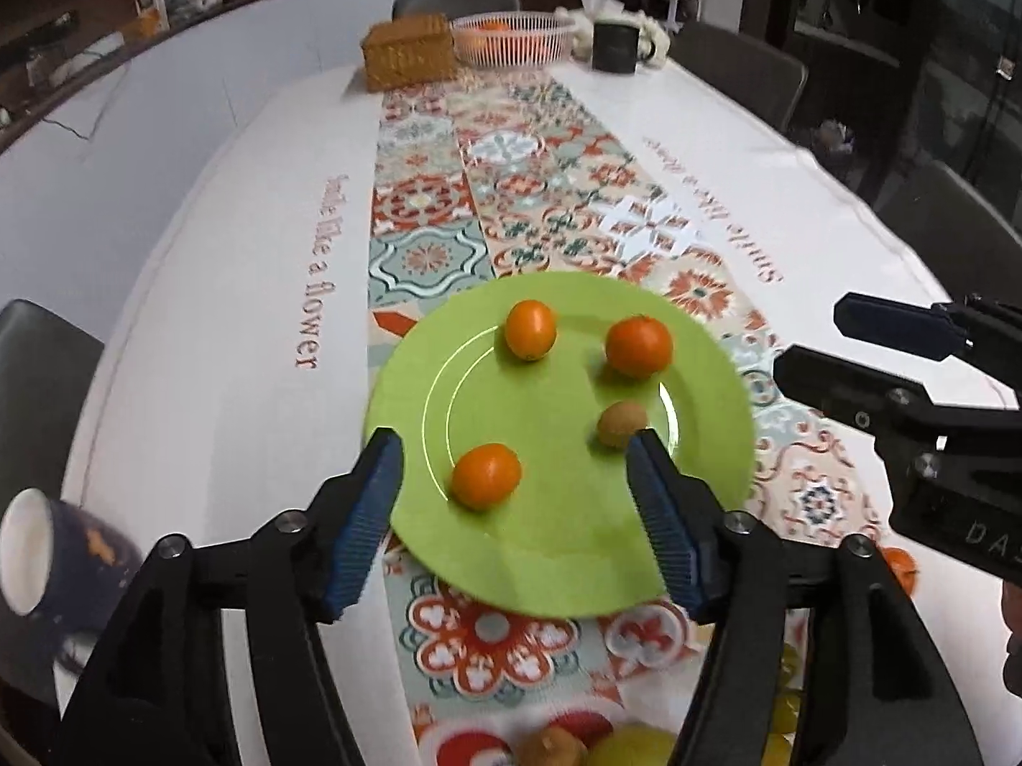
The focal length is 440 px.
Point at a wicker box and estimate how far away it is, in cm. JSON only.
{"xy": [410, 51], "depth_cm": 62.2}
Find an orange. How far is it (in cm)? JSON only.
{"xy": [485, 472], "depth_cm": 19.8}
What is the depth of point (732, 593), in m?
0.060
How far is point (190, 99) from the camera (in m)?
1.071
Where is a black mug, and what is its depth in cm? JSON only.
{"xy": [617, 41], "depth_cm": 65.3}
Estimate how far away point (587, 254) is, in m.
0.351
